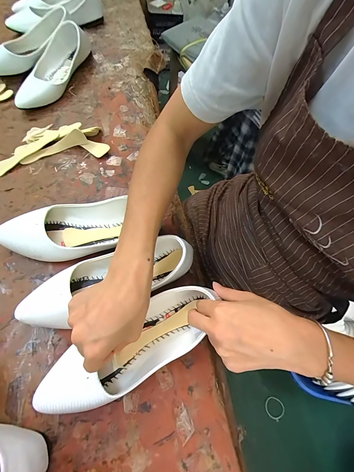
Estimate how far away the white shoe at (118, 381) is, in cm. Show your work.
Edges: (33, 408), (217, 297)
Real size parallel to the image plane ≈ 28.0 cm
Apparent size = sqrt((217 - 33)^2 + (408 - 297)^2) = 215 px
Focal length ≈ 220 px
Depth = focal length * real size / apparent size = 220 * 28.0 / 215 = 28.7 cm
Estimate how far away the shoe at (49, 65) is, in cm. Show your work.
Edges: (76, 24), (21, 109)
Real size parallel to the image plane ≈ 23.2 cm
Apparent size = sqrt((76 - 21)^2 + (109 - 24)^2) = 101 px
Depth = focal length * real size / apparent size = 220 * 23.2 / 101 = 50.5 cm
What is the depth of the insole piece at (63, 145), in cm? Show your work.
Edges: (22, 160), (108, 152)
Real size parallel to the image plane ≈ 17.2 cm
Apparent size = sqrt((108 - 22)^2 + (160 - 152)^2) = 86 px
Depth = focal length * real size / apparent size = 220 * 17.2 / 86 = 44.0 cm
